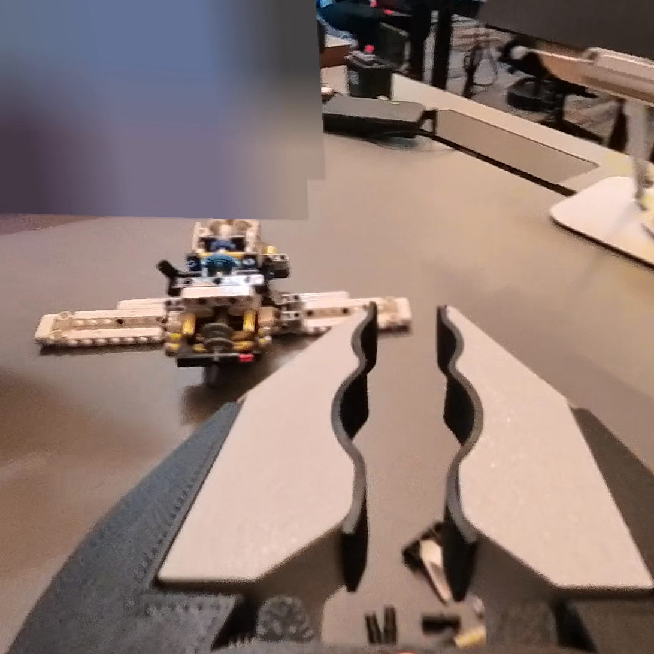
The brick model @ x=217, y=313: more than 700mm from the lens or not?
no
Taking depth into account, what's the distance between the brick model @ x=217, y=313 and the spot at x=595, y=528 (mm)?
I get 256mm.
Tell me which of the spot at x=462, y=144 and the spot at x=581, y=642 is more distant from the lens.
The spot at x=462, y=144 is the more distant one.
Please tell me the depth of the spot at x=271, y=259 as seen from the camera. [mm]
Roughly 339mm from the viewpoint.
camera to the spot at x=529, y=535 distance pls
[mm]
63mm, roughly.
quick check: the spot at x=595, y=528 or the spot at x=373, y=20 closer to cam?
It looks like the spot at x=595, y=528 is nearer.
